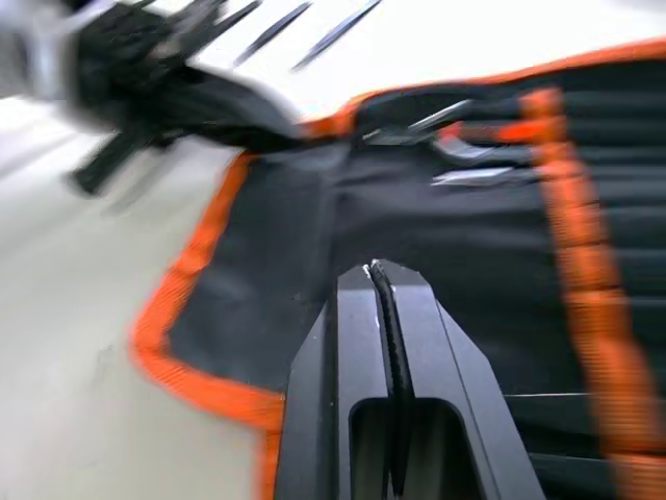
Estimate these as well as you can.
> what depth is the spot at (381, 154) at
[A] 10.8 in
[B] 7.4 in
B
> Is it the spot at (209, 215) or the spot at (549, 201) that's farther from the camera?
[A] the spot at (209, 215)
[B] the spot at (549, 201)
A
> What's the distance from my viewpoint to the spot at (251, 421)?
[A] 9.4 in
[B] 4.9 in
B
